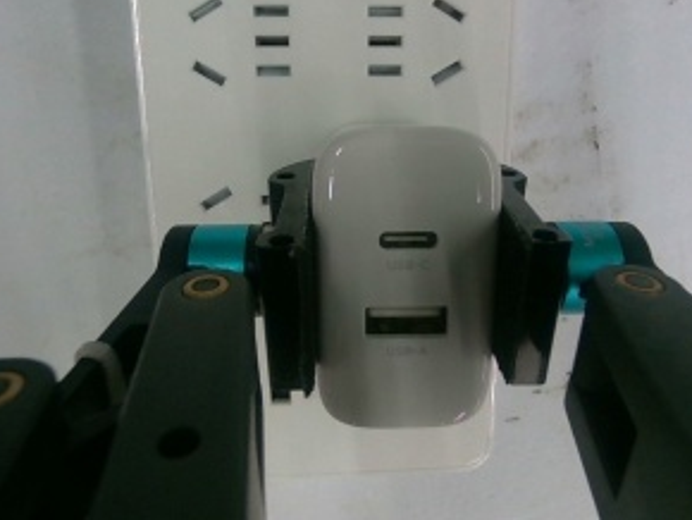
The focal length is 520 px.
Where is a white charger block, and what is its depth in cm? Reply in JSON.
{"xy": [404, 180], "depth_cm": 7.5}
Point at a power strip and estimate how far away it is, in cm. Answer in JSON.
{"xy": [304, 41], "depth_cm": 11.6}
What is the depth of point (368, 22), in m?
0.115
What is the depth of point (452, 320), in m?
0.077
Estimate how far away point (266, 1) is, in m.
0.113
